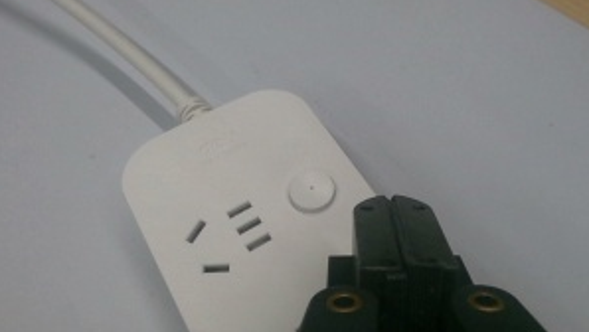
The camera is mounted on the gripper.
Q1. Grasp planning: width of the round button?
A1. The width of the round button is 0.6 in.

